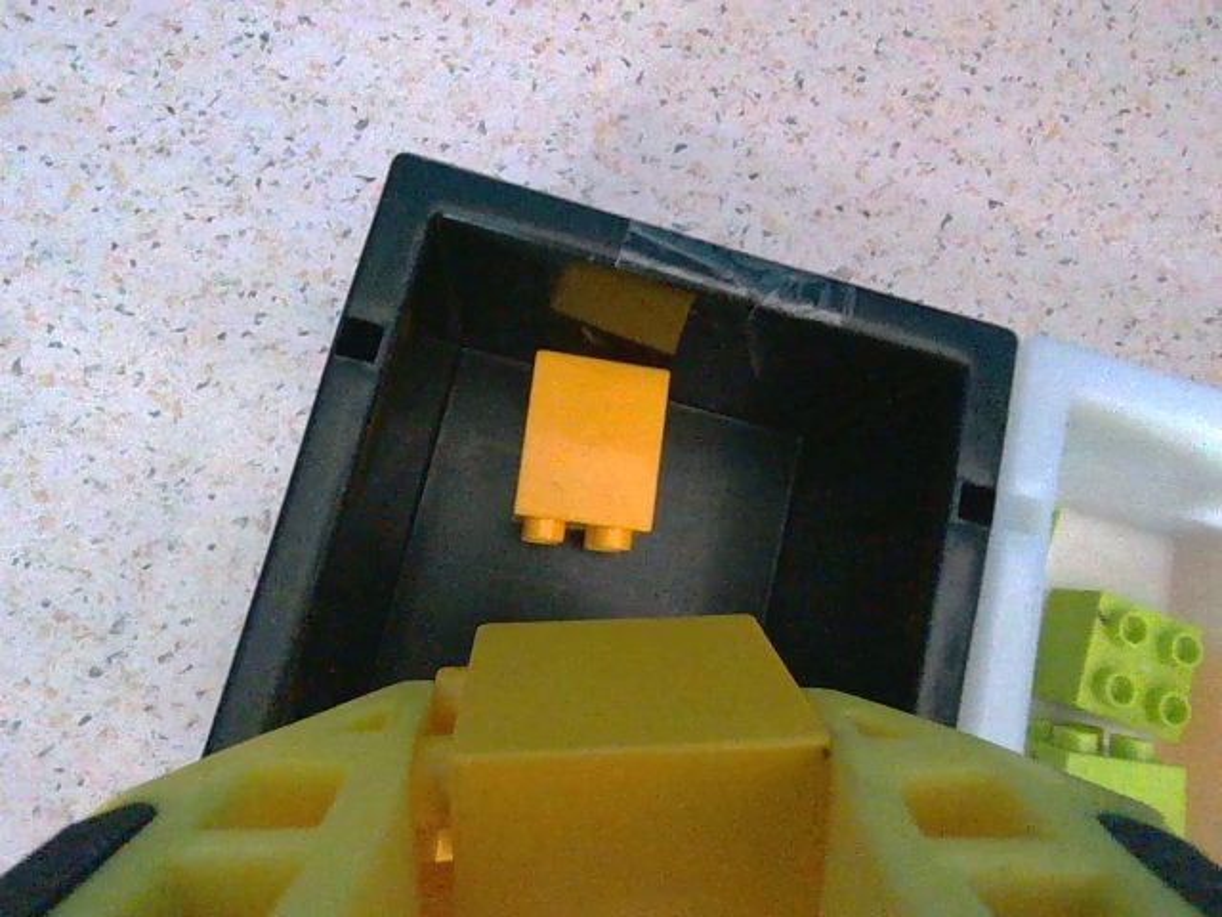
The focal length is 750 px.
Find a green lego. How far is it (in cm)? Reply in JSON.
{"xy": [1117, 660], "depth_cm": 19.3}
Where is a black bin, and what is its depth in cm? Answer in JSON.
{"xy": [837, 409], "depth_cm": 17.5}
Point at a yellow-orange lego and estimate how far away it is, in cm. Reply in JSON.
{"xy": [596, 419], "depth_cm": 17.0}
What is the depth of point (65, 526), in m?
0.18
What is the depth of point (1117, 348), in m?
0.23
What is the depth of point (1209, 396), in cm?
14.4
